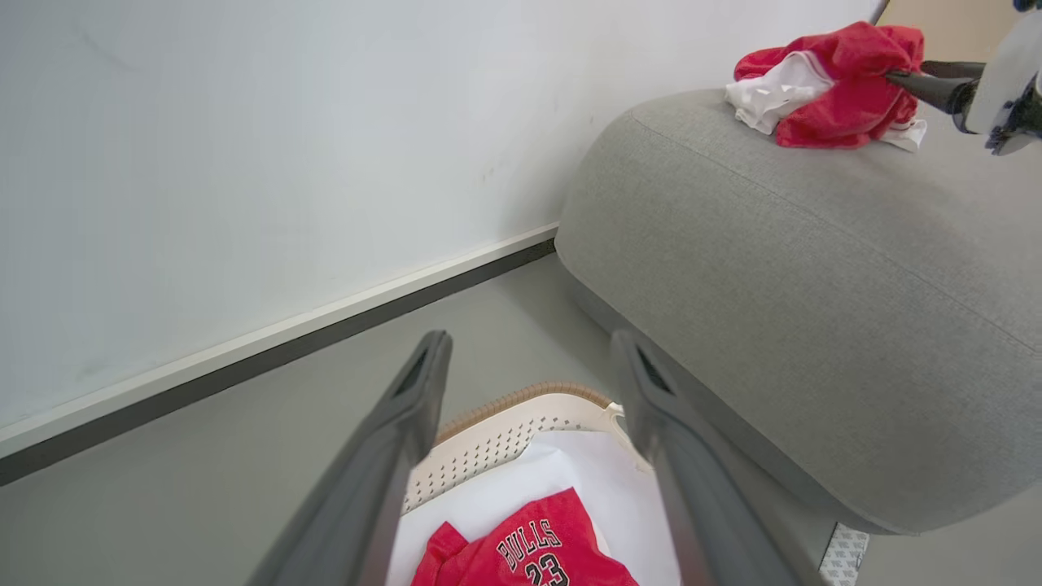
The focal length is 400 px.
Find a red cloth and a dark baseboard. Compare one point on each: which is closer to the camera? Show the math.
Red cloth: at (855, 111), depth ≈ 37.3 cm
Dark baseboard: at (114, 424), depth ≈ 41.3 cm
Comparison: 37.3 < 41.3
Closer: red cloth
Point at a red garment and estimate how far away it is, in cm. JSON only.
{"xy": [540, 550], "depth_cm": 35.6}
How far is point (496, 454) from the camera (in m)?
0.408
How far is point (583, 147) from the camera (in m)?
0.661
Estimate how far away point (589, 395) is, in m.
0.391
